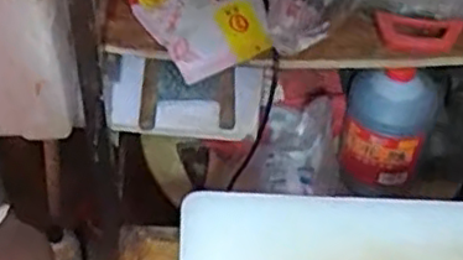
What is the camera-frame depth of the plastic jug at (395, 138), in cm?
123.3
